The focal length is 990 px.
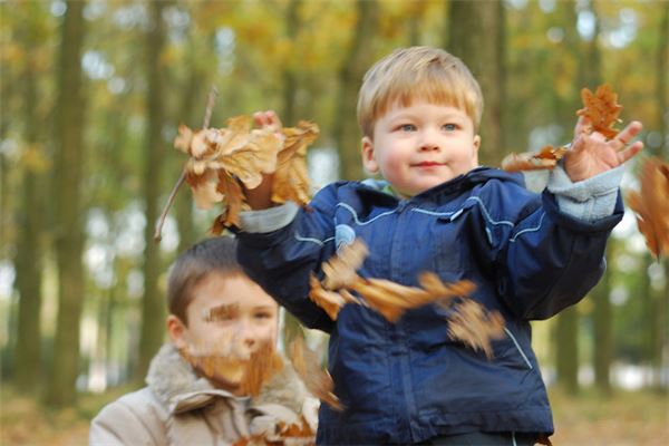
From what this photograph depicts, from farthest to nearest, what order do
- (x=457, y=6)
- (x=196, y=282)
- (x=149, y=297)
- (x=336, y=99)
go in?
(x=336, y=99) → (x=149, y=297) → (x=457, y=6) → (x=196, y=282)

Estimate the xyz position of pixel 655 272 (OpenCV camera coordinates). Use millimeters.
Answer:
(8461, 1310, 26047)

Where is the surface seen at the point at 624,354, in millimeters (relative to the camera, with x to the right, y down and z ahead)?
(17210, 7763, 58469)

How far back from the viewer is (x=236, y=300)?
370 centimetres

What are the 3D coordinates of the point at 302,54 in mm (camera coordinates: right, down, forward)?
(-474, -2522, 14734)

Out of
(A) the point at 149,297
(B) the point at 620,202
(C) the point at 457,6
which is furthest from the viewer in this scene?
(A) the point at 149,297

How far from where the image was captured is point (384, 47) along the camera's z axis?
18500mm

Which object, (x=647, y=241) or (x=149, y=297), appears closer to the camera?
(x=647, y=241)

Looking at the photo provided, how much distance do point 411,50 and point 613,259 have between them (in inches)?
1010

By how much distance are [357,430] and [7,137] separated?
62.6ft

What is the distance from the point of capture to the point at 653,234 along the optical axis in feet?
7.99

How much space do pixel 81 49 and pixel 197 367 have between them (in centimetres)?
1169

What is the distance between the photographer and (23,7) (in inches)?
646

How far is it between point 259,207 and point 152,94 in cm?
1457

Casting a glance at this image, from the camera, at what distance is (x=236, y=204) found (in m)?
2.38

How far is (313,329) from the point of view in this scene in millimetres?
2850

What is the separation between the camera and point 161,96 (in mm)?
16641

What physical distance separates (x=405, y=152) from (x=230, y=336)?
1.24m

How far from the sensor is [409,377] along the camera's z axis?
241 centimetres

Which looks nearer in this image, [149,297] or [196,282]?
[196,282]

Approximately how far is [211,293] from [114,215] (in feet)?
70.9

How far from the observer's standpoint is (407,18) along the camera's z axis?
44.3 ft

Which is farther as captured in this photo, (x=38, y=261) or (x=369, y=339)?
(x=38, y=261)
